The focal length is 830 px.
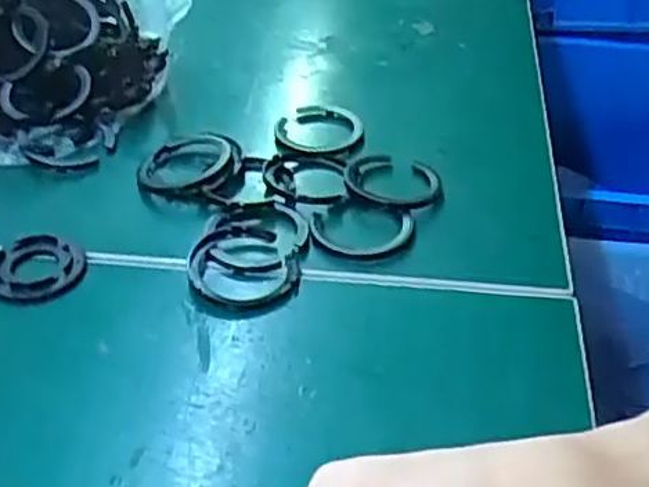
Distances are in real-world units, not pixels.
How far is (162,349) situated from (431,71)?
0.926 ft

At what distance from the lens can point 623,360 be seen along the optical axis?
35.46 inches

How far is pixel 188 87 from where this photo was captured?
1.727 ft

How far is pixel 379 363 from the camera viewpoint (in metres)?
0.341

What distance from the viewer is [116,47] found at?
0.495 m

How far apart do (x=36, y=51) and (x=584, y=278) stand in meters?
0.578

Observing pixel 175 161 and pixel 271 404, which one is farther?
pixel 175 161

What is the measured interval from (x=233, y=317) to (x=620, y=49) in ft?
3.232

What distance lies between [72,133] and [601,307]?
1.914 ft

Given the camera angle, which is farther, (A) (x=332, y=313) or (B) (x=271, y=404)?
(A) (x=332, y=313)

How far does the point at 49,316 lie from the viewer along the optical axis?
1.182 feet

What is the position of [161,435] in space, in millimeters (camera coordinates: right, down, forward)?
(-62, 72, 315)

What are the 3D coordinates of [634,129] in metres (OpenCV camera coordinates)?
(0.483, -0.178, 1.274)

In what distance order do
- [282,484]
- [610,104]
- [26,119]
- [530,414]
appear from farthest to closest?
1. [610,104]
2. [26,119]
3. [530,414]
4. [282,484]

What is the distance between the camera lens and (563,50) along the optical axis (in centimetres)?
117.0

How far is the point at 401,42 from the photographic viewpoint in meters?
0.555

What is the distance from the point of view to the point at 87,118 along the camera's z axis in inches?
18.38

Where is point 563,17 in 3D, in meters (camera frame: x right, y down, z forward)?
(0.347, -0.328, 1.189)

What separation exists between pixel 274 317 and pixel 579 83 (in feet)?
3.179

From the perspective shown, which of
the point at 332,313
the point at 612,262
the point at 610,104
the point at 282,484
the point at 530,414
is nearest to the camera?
the point at 282,484

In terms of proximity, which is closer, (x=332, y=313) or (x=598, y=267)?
(x=332, y=313)

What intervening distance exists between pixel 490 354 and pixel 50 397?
18.0cm

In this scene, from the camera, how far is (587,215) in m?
0.911
